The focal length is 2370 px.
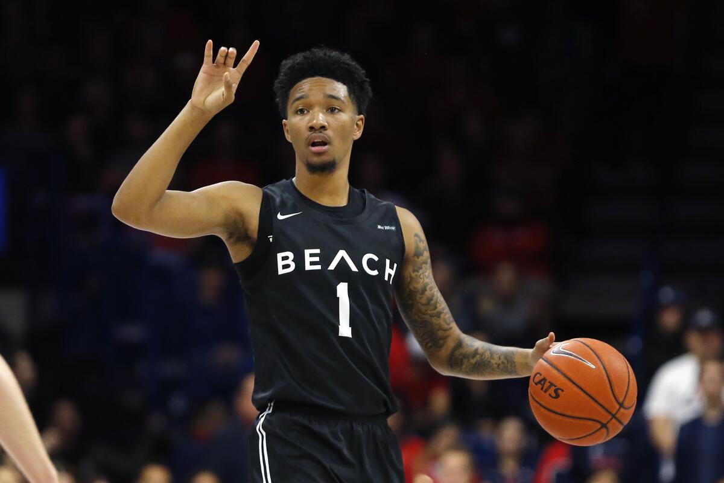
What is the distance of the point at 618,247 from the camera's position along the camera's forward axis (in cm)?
2661

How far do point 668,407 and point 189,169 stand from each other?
23.7ft

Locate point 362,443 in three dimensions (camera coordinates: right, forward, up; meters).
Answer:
(0.00, 8.81, -0.75)

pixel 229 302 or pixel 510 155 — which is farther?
pixel 510 155

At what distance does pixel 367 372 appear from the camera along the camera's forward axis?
29.5ft

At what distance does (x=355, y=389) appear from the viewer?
8.87 meters

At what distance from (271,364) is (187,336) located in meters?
13.2

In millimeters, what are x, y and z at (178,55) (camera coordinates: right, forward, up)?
(-2012, 26078, 2045)

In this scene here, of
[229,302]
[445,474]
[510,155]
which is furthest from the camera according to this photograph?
[510,155]

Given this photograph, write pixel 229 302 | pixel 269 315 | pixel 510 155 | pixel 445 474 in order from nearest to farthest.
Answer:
pixel 269 315 → pixel 445 474 → pixel 229 302 → pixel 510 155

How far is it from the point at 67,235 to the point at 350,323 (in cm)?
1394

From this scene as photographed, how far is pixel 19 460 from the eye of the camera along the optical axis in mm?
7172

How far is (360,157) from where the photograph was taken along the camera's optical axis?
83.8 feet

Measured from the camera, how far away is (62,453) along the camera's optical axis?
19828mm

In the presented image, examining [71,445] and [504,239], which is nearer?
[71,445]

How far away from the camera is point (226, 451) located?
1930 cm

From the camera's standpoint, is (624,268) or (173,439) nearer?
(173,439)

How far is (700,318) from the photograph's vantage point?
1945 centimetres

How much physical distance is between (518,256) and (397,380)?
317 centimetres

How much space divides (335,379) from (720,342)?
10967 mm

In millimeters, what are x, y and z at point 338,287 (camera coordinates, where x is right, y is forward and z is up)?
(-90, 8937, -172)

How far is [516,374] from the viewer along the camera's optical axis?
966cm

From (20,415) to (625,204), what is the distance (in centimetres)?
2059
